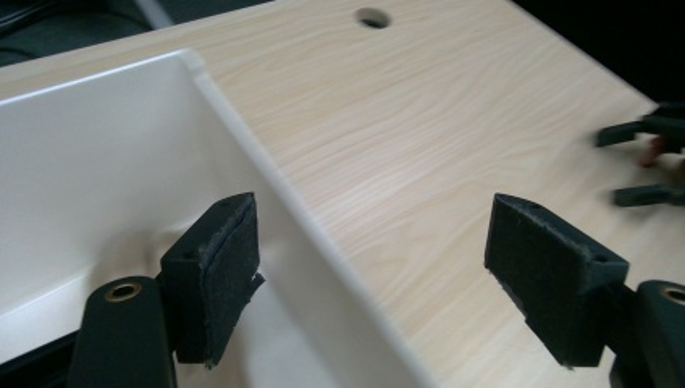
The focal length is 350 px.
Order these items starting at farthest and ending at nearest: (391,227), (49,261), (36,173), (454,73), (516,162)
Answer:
(454,73)
(516,162)
(391,227)
(49,261)
(36,173)

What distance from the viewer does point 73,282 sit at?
0.24 meters

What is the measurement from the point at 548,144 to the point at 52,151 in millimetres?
448

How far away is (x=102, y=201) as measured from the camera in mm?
220

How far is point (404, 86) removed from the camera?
0.41 m

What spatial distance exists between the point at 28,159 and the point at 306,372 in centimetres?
20.3

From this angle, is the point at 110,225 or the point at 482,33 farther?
the point at 482,33

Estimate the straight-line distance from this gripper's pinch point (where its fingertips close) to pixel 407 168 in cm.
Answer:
24.2

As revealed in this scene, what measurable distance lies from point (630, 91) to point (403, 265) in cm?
45.2

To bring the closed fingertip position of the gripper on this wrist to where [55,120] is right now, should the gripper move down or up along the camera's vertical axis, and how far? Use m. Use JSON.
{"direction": "up", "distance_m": 0.043}

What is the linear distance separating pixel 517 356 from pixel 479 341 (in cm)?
3.2

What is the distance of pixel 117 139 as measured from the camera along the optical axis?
198 mm

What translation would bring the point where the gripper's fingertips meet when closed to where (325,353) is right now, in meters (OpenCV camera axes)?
(-0.021, 0.101, 0.123)

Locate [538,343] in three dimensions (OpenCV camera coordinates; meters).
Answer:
(0.157, 0.119, 0.275)

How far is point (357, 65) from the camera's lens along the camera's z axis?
1.363 feet

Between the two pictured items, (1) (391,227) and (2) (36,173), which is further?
(1) (391,227)

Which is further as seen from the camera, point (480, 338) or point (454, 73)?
point (454, 73)

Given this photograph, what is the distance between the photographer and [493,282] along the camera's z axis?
29.7cm

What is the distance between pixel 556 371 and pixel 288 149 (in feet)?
0.94

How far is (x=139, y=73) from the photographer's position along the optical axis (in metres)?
0.18

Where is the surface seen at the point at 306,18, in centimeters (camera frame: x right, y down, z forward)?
(-4.5, -22.5, 44.9)

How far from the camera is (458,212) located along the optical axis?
32.8 centimetres

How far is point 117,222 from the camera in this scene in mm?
236

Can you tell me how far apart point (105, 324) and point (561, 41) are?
2.134ft

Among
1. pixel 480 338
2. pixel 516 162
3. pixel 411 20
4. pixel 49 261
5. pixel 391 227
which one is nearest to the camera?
pixel 49 261

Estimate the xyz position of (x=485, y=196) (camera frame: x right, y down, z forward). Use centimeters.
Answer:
(14.3, 0.3, 34.4)

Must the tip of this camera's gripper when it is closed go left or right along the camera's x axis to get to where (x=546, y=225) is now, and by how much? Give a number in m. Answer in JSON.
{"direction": "right", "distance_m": 0.036}
